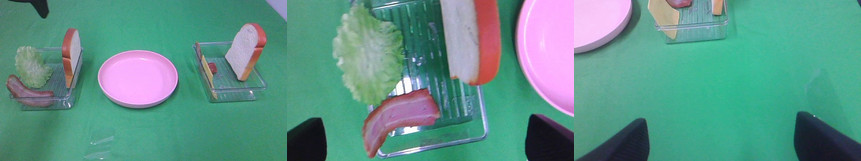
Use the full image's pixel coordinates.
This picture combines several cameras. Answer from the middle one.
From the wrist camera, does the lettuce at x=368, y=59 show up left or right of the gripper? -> left
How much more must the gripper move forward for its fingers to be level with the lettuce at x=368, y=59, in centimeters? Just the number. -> 18.0
